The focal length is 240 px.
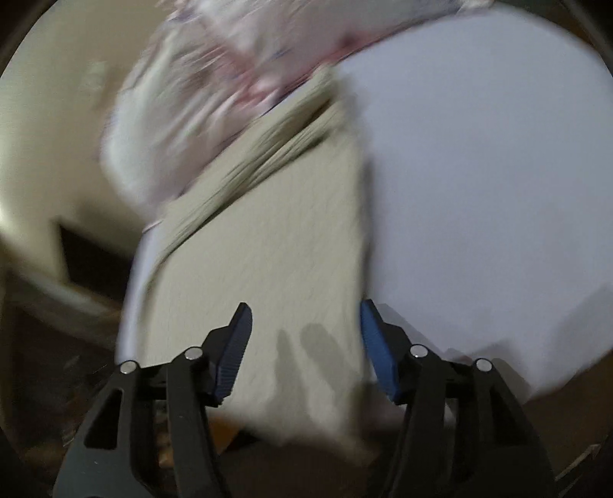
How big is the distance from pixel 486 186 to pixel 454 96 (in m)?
0.11

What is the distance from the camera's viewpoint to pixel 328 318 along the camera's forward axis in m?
0.14

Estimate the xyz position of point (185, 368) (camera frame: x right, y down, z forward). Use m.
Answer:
(-0.041, 0.039, 0.066)

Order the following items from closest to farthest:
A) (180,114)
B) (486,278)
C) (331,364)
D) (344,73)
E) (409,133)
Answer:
(486,278) < (331,364) < (409,133) < (344,73) < (180,114)

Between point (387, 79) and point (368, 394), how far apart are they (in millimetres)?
312

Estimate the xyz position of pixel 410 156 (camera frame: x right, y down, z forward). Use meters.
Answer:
(0.077, -0.072, 0.155)

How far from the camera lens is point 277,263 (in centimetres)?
18.4

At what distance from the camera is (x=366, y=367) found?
11.0 centimetres

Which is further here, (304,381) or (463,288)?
(304,381)

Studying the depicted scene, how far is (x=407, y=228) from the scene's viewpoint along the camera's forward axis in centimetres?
13.6

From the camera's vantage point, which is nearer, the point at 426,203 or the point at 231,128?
the point at 426,203

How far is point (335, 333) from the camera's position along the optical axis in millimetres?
129

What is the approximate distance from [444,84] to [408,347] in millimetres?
235

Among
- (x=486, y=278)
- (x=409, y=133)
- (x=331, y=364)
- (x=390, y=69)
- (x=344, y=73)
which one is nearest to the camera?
(x=486, y=278)

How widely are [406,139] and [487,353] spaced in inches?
6.40

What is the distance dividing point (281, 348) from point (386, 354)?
0.08m

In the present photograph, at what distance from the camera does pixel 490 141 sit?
0.11 m

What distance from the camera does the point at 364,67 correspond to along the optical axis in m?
0.26

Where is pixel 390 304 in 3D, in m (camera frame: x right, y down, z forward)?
(0.046, 0.029, 0.124)

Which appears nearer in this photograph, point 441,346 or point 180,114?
point 441,346

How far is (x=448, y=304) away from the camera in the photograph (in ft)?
0.34

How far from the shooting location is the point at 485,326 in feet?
0.28

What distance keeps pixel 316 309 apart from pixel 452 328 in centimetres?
8.1
